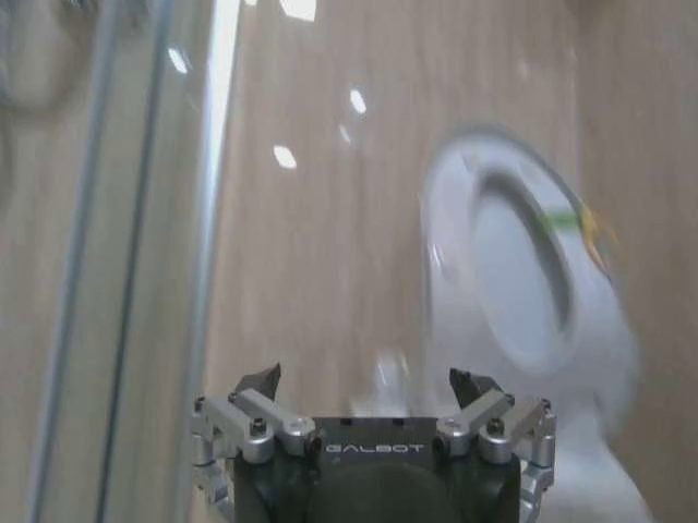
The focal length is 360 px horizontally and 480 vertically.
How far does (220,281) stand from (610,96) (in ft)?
3.864

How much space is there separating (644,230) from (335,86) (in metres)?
0.864

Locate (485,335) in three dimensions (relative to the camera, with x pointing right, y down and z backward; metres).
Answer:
(0.223, 0.084, -0.593)

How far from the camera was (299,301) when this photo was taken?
89.2cm

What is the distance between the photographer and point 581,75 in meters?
1.139

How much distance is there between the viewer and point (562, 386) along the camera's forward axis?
2.044 ft

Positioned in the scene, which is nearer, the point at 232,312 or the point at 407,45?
the point at 232,312

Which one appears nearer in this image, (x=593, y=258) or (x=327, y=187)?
(x=593, y=258)

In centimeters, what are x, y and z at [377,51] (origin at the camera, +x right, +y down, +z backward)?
(7.3, -49.3, -106.0)

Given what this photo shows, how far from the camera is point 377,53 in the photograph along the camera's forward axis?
1058 millimetres

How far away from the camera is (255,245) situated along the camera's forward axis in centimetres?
89.0

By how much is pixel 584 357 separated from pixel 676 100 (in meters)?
0.626

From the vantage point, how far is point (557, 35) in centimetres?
121.2

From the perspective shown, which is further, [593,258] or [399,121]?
[399,121]

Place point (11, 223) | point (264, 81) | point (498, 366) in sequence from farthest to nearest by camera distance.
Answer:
point (264, 81)
point (11, 223)
point (498, 366)

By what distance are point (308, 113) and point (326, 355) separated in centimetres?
50.5

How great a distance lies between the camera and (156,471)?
0.743 metres

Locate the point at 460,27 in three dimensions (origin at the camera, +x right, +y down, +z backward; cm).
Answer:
(35.0, -59.2, -114.1)

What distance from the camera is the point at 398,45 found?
3.550 feet

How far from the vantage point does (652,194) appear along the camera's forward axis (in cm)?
87.4

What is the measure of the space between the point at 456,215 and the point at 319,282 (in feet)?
1.255

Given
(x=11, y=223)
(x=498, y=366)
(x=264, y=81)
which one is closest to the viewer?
(x=498, y=366)

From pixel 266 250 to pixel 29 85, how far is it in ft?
1.983
